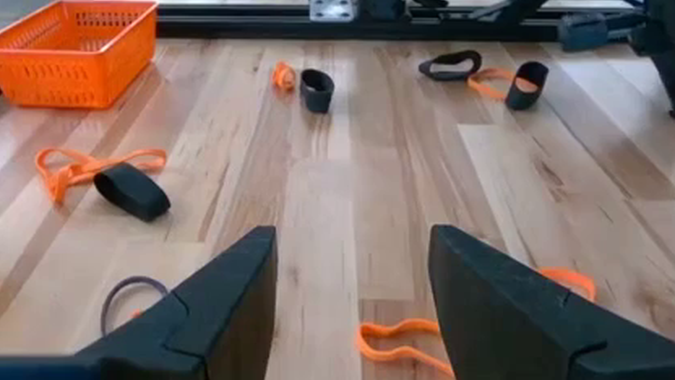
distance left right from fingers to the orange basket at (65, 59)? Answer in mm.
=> Left by 212 millimeters
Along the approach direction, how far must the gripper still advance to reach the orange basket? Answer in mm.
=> Approx. 331 millimeters
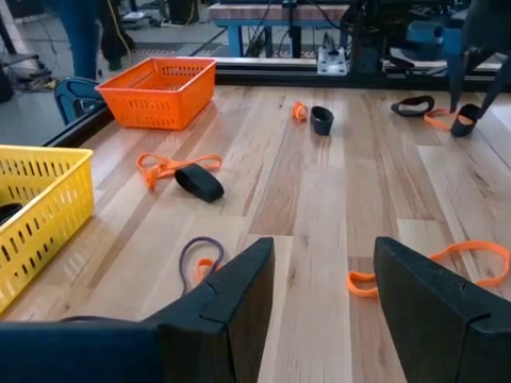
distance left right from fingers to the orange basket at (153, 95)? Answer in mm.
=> Left by 188 millimeters
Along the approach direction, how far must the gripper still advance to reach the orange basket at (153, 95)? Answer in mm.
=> Approx. 341 millimeters
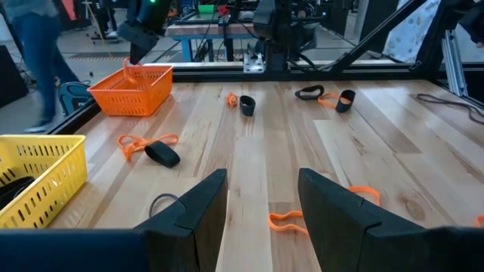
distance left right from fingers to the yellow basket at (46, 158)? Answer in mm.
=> Left by 255 millimeters
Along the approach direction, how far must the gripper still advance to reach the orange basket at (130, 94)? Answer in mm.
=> Approx. 331 millimeters
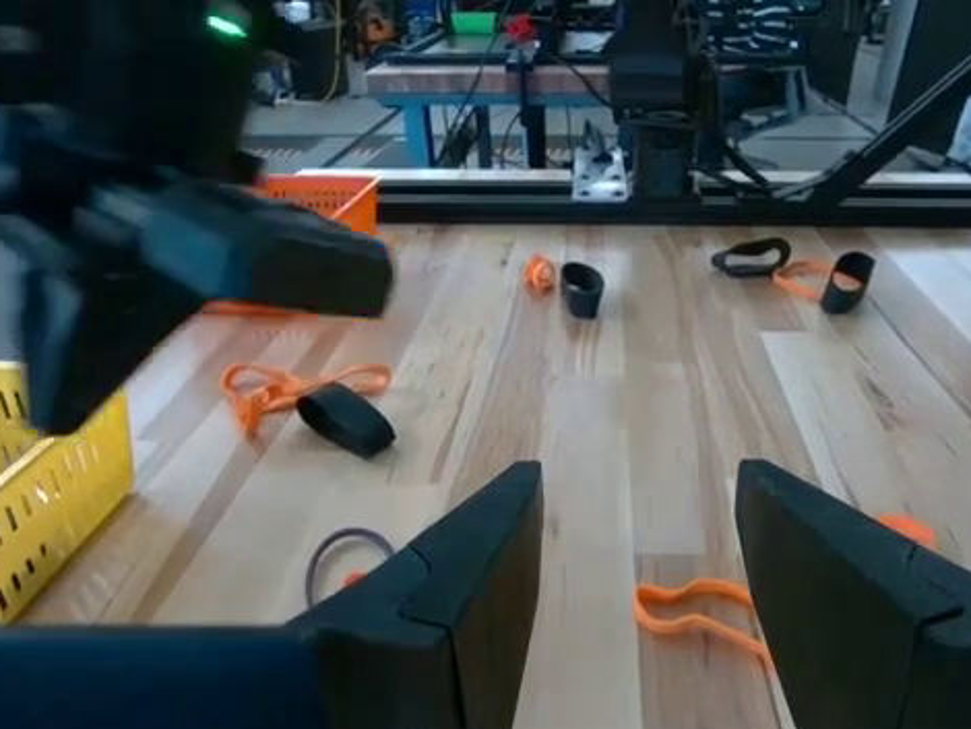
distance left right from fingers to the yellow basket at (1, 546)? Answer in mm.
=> Left by 212 millimeters
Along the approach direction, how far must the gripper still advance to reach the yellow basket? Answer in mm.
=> Approx. 97 millimeters
